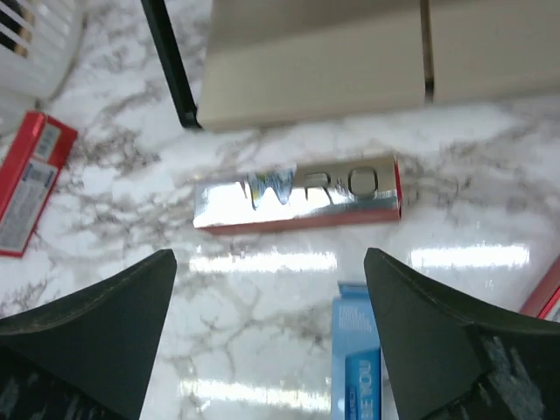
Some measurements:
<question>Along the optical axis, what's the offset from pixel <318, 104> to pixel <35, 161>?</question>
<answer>10.2 centimeters</answer>
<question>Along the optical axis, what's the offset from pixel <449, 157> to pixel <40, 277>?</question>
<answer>12.9 centimeters</answer>
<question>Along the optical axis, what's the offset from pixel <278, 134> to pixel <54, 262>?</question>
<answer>6.5 centimeters</answer>
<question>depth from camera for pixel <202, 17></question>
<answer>44.2 centimeters</answer>
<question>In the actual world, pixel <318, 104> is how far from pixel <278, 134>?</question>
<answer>5.7 centimeters</answer>
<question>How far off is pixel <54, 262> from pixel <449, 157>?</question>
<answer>46.7 centimeters</answer>
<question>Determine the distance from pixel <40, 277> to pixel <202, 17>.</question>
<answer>39.2 centimeters</answer>
